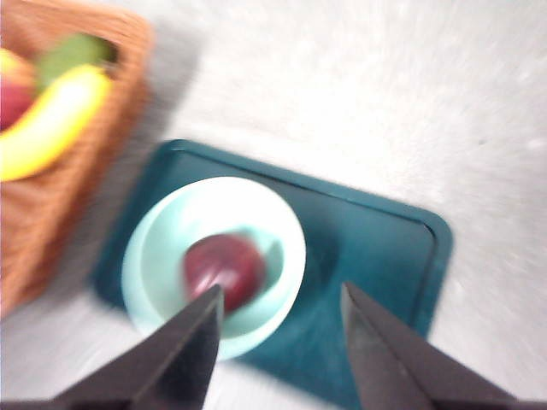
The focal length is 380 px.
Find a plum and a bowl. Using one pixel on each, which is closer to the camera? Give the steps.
Plum: pixel (224, 268), depth ≈ 25.2 cm
Bowl: pixel (154, 256), depth ≈ 27.9 cm
Compare the depths: 25.2 < 27.9
Answer: plum
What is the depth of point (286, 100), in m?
0.36
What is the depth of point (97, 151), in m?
0.32
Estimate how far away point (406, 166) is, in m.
0.32
